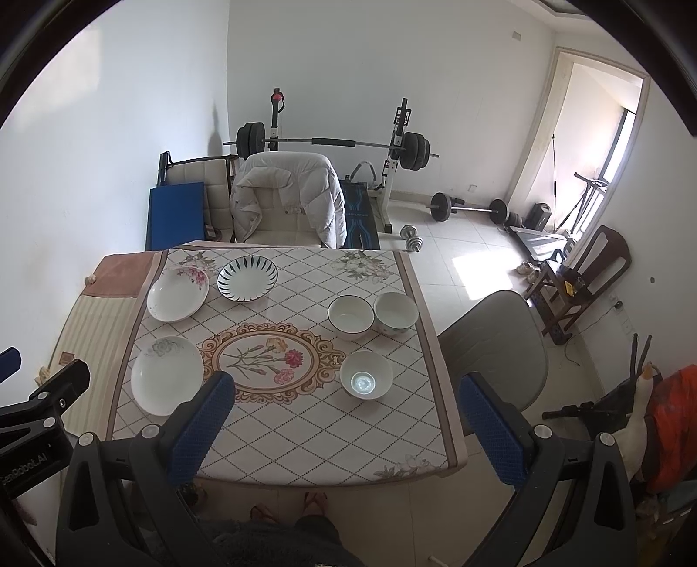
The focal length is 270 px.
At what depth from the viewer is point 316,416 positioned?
1.752 ft

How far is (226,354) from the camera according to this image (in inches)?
23.66

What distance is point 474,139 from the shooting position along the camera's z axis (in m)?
2.108

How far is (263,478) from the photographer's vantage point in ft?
1.404

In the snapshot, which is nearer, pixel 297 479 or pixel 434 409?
pixel 297 479

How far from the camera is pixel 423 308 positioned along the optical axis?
0.763 m

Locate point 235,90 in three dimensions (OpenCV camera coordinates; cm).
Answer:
(-95.8, -179.0, 167.0)

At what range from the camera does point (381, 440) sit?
0.511 m

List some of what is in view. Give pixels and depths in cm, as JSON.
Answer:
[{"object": "grey chair", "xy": [492, 349], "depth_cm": 71.2}]

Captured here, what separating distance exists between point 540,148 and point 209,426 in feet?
10.801

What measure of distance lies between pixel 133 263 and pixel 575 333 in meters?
2.992

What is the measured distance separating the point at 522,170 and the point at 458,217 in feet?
3.203

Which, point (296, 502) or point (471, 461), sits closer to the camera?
point (296, 502)

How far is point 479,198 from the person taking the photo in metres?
2.635

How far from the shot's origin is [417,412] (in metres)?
0.558

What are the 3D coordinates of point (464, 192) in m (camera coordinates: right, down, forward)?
(1.290, -1.147, 2.591)

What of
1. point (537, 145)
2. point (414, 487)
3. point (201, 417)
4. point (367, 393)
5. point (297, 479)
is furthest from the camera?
point (537, 145)

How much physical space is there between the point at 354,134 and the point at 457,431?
237.7 cm
